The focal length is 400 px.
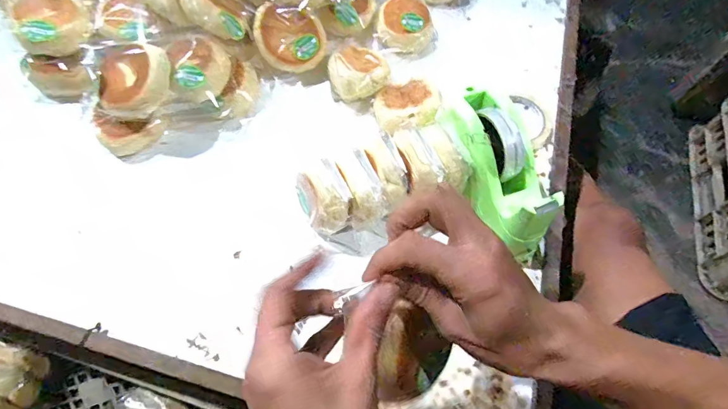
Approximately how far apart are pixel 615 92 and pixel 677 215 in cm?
32.5

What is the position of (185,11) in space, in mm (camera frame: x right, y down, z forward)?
(-228, -248, 514)

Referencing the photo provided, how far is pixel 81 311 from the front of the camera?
0.44m

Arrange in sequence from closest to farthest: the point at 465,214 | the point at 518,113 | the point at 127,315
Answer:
the point at 465,214 < the point at 127,315 < the point at 518,113

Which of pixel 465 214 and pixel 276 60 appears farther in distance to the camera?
pixel 276 60

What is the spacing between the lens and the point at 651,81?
0.93 m

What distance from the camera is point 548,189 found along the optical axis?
0.53m

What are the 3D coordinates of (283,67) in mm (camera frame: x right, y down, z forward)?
(-114, -194, 567)

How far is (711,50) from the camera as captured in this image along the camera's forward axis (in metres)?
0.81

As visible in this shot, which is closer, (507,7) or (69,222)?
(69,222)

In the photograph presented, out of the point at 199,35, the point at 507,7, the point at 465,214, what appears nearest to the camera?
the point at 465,214

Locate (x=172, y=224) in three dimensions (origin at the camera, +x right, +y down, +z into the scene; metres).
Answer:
(-0.259, 0.027, 0.541)

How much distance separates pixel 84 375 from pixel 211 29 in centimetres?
56.5

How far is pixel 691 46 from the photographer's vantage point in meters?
0.84

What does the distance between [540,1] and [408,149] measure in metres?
0.47

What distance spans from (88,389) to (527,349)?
0.69m

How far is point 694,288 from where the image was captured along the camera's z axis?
755mm

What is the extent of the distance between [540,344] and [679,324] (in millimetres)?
364

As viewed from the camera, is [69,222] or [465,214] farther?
[69,222]

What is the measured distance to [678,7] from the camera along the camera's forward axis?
0.84 m

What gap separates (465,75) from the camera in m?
0.63

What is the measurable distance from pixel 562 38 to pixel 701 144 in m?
0.45

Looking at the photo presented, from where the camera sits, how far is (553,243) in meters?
0.48
